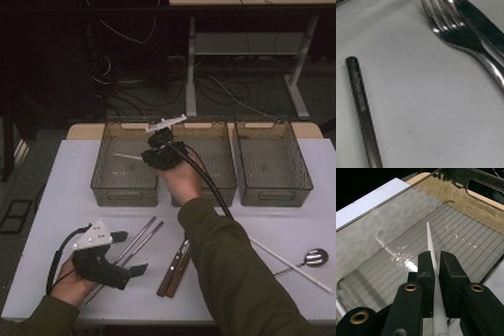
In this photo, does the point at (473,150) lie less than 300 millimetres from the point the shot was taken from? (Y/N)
Y
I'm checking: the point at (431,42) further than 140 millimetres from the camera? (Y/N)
Y
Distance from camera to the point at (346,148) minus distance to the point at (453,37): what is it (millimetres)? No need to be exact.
-60 millimetres
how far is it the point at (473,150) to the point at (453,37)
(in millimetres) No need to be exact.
82 millimetres
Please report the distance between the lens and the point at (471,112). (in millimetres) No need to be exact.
184 millimetres
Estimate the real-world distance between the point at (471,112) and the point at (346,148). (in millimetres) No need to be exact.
64 millimetres
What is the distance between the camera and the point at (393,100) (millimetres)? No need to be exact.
186 millimetres
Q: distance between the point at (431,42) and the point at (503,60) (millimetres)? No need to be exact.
45 millimetres
